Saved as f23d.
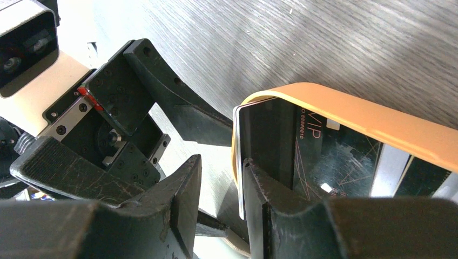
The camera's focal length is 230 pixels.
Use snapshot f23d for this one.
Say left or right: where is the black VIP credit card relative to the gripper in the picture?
right
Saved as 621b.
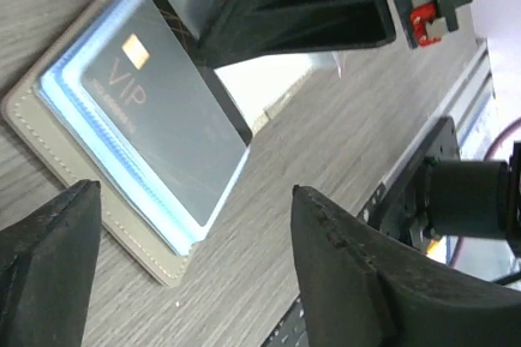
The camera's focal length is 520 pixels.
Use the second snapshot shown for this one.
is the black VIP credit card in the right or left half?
left
